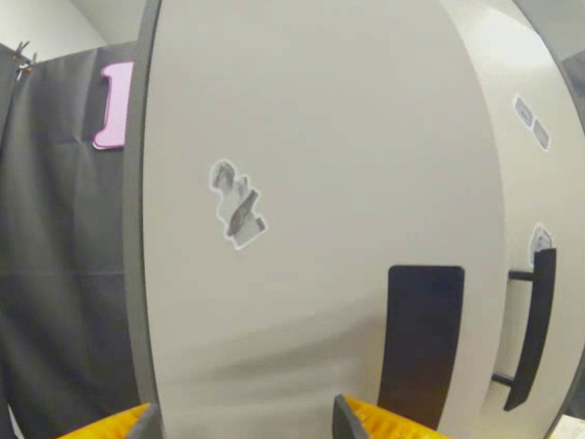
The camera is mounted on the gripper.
> What's the depth to pixel (119, 398)?
[a] 701 mm
[b] 2146 mm
[c] 1226 mm
[a]
> what's the real distance pixel (50, 160) to pixel (119, 398)
[a] 556 mm
[b] 784 mm
[b]
> What is the depth value of pixel (10, 47)?
[a] 334 mm
[b] 720 mm
[b]
> Range to pixel (50, 160)?
[a] 2723 mm
[b] 373 mm
[c] 1403 mm
[d] 723 mm
[d]
